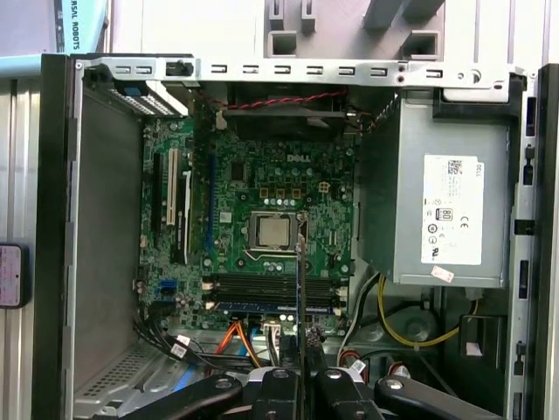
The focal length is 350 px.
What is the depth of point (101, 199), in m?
0.324
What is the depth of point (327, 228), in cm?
39.2
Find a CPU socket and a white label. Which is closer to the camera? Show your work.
CPU socket: pixel (272, 232), depth ≈ 38.8 cm
White label: pixel (452, 178), depth ≈ 24.6 cm
Compare the depths: 24.6 < 38.8
Closer to the camera: white label
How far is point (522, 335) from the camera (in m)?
0.236
